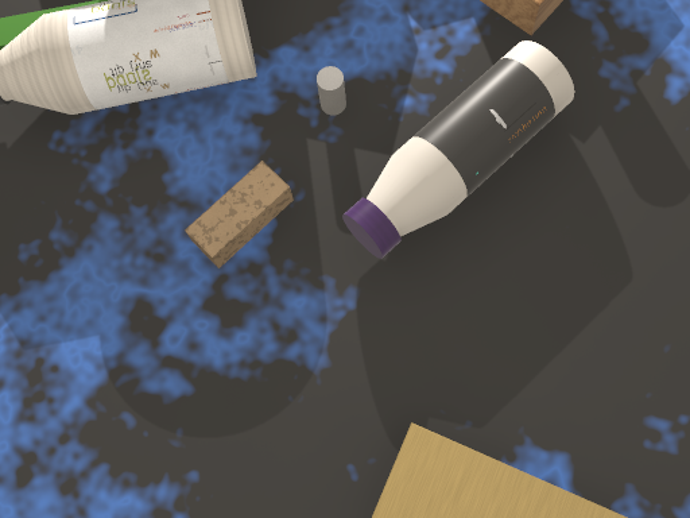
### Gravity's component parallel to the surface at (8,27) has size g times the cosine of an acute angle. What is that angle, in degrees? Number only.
90

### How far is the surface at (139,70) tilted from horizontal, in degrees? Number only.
58

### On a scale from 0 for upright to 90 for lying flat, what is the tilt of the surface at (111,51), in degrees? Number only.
59

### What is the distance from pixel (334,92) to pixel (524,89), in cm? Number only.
10

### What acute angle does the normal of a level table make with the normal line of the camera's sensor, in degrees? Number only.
18

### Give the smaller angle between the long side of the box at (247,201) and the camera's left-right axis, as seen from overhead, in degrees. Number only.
44

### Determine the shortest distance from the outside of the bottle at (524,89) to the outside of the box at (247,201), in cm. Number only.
3

